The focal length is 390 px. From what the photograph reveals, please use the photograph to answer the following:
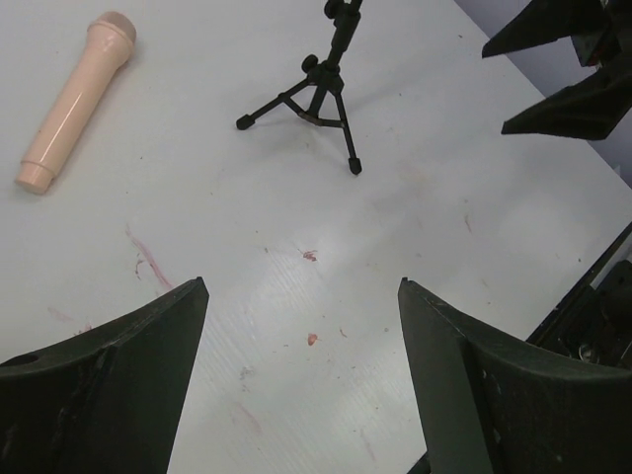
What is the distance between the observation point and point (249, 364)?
1.228 feet

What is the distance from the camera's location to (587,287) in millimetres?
534

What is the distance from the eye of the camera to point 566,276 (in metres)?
0.535

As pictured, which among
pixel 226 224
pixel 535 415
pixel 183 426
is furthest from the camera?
pixel 226 224

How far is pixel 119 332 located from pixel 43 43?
0.517m

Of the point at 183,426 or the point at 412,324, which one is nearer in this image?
the point at 412,324

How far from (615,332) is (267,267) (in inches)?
18.21

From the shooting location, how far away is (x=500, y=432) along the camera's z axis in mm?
69

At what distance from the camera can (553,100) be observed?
0.301m

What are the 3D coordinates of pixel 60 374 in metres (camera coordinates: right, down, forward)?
(-0.045, 0.023, 0.067)

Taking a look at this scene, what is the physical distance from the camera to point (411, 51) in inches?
25.10

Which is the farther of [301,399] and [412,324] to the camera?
[301,399]

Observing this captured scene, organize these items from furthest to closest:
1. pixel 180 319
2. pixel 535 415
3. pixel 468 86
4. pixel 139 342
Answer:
pixel 468 86 → pixel 180 319 → pixel 139 342 → pixel 535 415

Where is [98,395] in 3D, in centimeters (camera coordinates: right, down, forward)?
(-4.5, 3.1, 7.8)

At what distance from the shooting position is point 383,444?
37.9 cm

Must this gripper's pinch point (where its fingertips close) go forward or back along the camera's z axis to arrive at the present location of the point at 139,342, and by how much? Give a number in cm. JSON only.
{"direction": "back", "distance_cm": 5.3}

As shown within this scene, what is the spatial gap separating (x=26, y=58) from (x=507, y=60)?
0.744 metres

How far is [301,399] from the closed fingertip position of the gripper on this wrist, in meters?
0.263

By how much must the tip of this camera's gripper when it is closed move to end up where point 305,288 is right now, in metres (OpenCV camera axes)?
(-0.008, 0.033, 0.272)

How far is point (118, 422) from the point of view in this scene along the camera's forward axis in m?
0.086

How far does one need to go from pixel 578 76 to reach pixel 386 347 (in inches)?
23.96

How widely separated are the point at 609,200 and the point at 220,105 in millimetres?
628

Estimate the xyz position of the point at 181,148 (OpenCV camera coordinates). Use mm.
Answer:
(-159, -108, 447)

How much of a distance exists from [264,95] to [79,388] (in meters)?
0.494

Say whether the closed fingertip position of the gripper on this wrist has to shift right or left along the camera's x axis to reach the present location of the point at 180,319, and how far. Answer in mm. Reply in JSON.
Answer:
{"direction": "left", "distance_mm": 38}

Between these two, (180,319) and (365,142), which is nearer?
(180,319)

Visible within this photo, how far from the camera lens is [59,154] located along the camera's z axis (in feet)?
1.245
